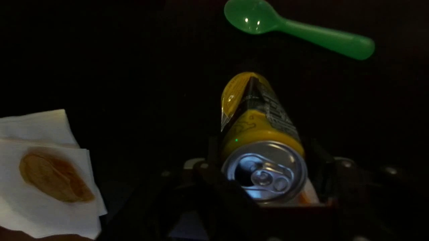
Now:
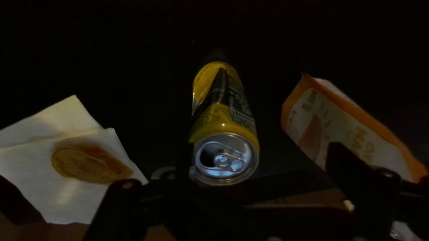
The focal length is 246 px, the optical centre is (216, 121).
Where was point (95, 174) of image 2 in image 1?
[56, 189]
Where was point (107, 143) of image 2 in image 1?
[78, 161]
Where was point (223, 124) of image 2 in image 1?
moved
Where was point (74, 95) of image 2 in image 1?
[63, 110]
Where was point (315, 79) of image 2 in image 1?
hidden
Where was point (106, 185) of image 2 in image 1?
[63, 202]
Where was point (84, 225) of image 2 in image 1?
[29, 236]
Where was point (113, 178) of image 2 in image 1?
[71, 198]
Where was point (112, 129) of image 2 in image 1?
[87, 150]
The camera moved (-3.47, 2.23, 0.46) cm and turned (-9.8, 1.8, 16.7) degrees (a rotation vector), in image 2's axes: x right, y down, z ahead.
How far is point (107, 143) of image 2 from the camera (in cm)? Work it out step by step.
In image 1: (78, 161)
Lens distortion: small
Without the rotation = (78, 161) rotated by (9.8, -1.8, -16.7) degrees = (83, 158)
Parallax in x = 83 - 107 = -24 px
Pixels from centre = 83 - 216 = -133 px
Depth = (focal length * move right - pixels from centre * move ahead) / parallax = (246 * (-3.47) - (-133) * 0.46) / (-24) = (-853.62 - (-61.18)) / (-24) = -792.44 / (-24) = 33.0 cm
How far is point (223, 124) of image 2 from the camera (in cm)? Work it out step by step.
In image 1: it moved, so can't triangulate
Depth by eye ~ 16.0 cm
